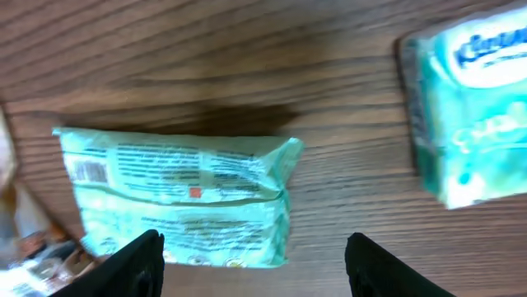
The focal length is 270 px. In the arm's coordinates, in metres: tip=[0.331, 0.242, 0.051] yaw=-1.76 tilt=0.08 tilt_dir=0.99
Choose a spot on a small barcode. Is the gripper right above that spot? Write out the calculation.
Small barcode: at (89, 172)
Going straight down, the gripper lands at: (266, 194)
Gap right in the picture ~ -0.090 m
Gap up in the picture ~ 0.004 m
Picture right, in the arm's axes = (cos(yaw), sin(yaw)) = (cos(-1.76), sin(-1.76)) = (-0.188, -0.982)
Picture up, in the arm's axes = (-sin(yaw), cos(yaw)) = (0.982, -0.188)
Move = gap right * picture right + gap up * picture up = -0.090 * (-0.188, -0.982) + 0.004 * (0.982, -0.188) = (0.021, 0.088) m
Target = tip + move = (0.331, 0.242) + (0.021, 0.088) = (0.352, 0.330) m
Distance to move = sqrt(0.021**2 + 0.088**2) = 0.090 m
Lined up (within 0.02 m)? 0.090 >= 0.02, so no
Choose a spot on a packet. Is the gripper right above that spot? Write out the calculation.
Packet: at (177, 194)
Going straight down, the gripper lands at: (266, 194)
Gap right in the picture ~ -0.043 m
Gap up in the picture ~ -0.002 m
Picture right, in the arm's axes = (cos(yaw), sin(yaw)) = (cos(-1.76), sin(-1.76)) = (-0.188, -0.982)
Picture up, in the arm's axes = (-sin(yaw), cos(yaw)) = (0.982, -0.188)
Move = gap right * picture right + gap up * picture up = -0.043 * (-0.188, -0.982) + (-0.002) * (0.982, -0.188) = (0.006, 0.043) m
Target = tip + move = (0.331, 0.242) + (0.006, 0.043) = (0.337, 0.285) m
Distance to move = sqrt(0.006**2 + 0.043**2) = 0.043 m
Lined up (within 0.02 m)? 0.043 >= 0.02, so no
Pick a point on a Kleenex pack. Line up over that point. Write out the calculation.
Kleenex pack: at (473, 108)
Going straight down, the gripper lands at: (266, 194)
Gap right in the picture ~ 0.078 m
Gap up in the picture ~ 0.043 m
Picture right, in the arm's axes = (cos(yaw), sin(yaw)) = (cos(-1.76), sin(-1.76)) = (-0.188, -0.982)
Picture up, in the arm's axes = (-sin(yaw), cos(yaw)) = (0.982, -0.188)
Move = gap right * picture right + gap up * picture up = 0.078 * (-0.188, -0.982) + 0.043 * (0.982, -0.188) = (0.028, -0.085) m
Target = tip + move = (0.331, 0.242) + (0.028, -0.085) = (0.359, 0.157) m
Distance to move = sqrt(0.028**2 + (-0.085)**2) = 0.089 m
Lined up already (within 0.02 m)? 0.089 >= 0.02, so no
